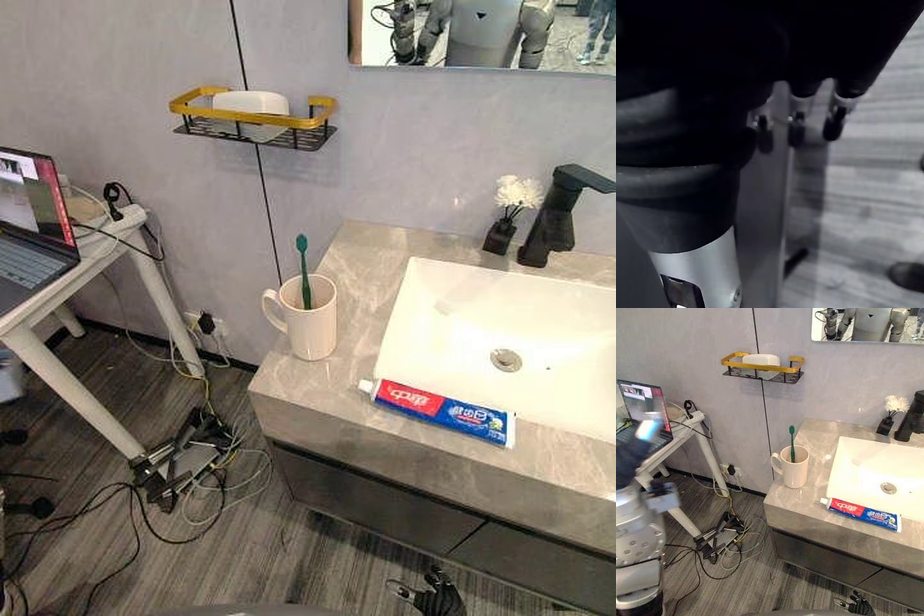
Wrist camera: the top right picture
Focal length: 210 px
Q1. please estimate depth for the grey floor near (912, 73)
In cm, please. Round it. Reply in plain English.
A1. Roughly 53 centimeters.

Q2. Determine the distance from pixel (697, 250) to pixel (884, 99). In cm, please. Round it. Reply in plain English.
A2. Best guess: 61 centimeters.

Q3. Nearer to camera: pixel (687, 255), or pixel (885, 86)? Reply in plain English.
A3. Pixel (687, 255) is closer.

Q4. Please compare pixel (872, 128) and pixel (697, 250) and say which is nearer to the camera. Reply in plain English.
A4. Pixel (697, 250).

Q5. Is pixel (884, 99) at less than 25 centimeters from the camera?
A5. no

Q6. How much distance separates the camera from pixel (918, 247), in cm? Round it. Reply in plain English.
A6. It's 51 centimeters away.

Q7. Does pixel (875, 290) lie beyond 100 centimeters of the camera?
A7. no

